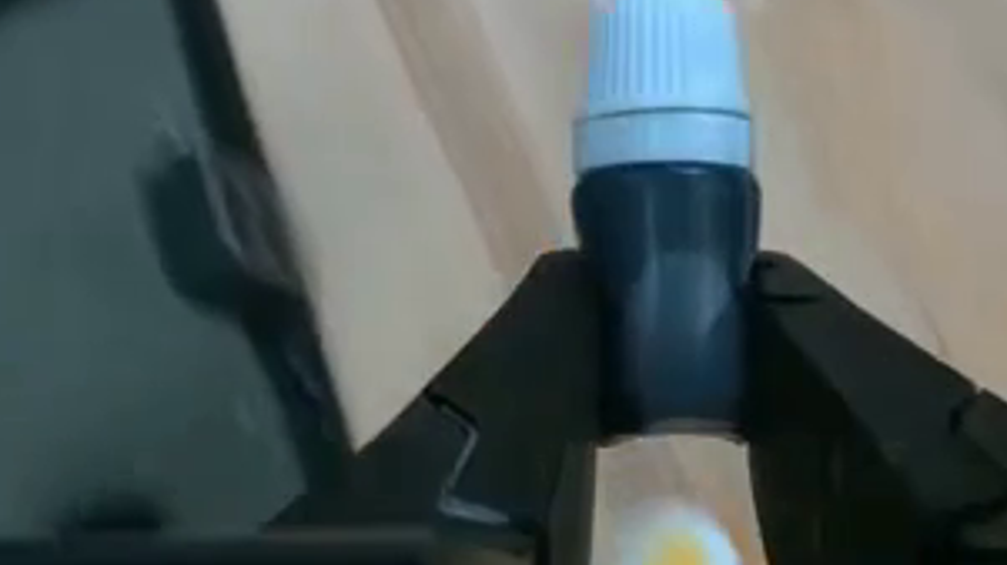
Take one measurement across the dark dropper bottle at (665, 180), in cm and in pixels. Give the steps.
Physical size ~ 1.6 cm
Edge pixels: (577, 180), (757, 180)
Apparent size = 757 - 577 = 180 px
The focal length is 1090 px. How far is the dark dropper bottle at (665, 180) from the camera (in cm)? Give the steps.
Distance from the camera = focal length * physical size / apparent size = 1090 * 1.6 / 180 = 9.7 cm
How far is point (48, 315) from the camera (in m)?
1.42
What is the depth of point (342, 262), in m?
0.39
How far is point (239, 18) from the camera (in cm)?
45.1
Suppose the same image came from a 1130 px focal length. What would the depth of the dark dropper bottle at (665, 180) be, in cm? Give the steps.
Distance from the camera = focal length * physical size / apparent size = 1130 * 1.6 / 180 = 10.0 cm
